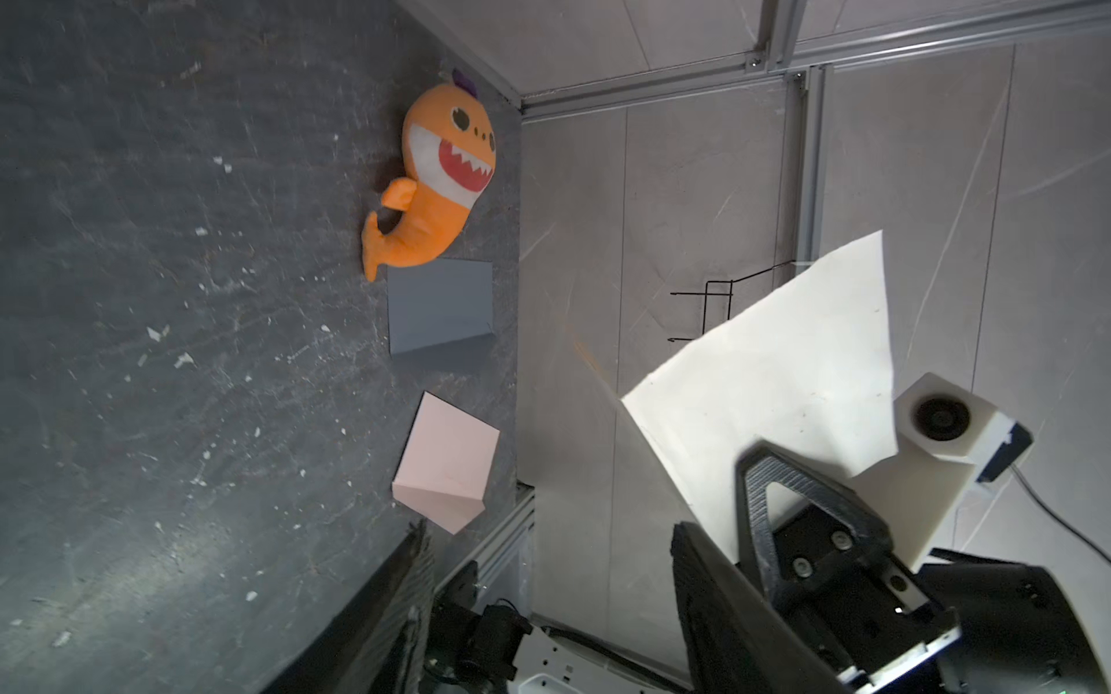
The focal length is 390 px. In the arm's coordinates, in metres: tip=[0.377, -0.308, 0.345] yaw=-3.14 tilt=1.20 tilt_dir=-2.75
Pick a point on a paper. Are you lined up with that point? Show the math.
Paper: pixel (784, 377)
Spot straight below the gripper: (26, 402)
Offset right in the image ≈ 0.084 m
Offset up in the image ≈ 0.028 m
Image right, in the arm's axes = (cos(yaw), sin(yaw)) = (cos(-3.14), sin(-3.14)) = (-1.000, -0.002)
Image up, in the arm's axes = (-sin(yaw), cos(yaw)) = (0.002, -1.000)
Move = offset right × image right + offset up × image up = 0.084 × (-1.000, -0.002) + 0.028 × (0.002, -1.000) = (-0.084, -0.028) m
New position = tip + move = (0.377, -0.308) + (-0.084, -0.028) = (0.293, -0.336) m
Distance to move = √((-0.084)² + (-0.028)²) = 0.089 m
Lined up (within 0.02 m)? 0.089 ≥ 0.02, so no
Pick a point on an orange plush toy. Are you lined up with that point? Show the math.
Orange plush toy: pixel (445, 133)
Spot straight below the gripper: (26, 402)
Offset right in the image ≈ 0.276 m
Offset up in the image ≈ 0.217 m
Image right, in the arm's axes = (cos(yaw), sin(yaw)) = (cos(-3.14), sin(-3.14)) = (-1.000, -0.002)
Image up, in the arm's axes = (-sin(yaw), cos(yaw)) = (0.002, -1.000)
Move = offset right × image right + offset up × image up = 0.276 × (-1.000, -0.002) + 0.217 × (0.002, -1.000) = (-0.276, -0.218) m
New position = tip + move = (0.377, -0.308) + (-0.276, -0.218) = (0.101, -0.526) m
Distance to move = √((-0.276)² + (-0.218)²) = 0.352 m
Lined up (within 0.02 m)? 0.352 ≥ 0.02, so no
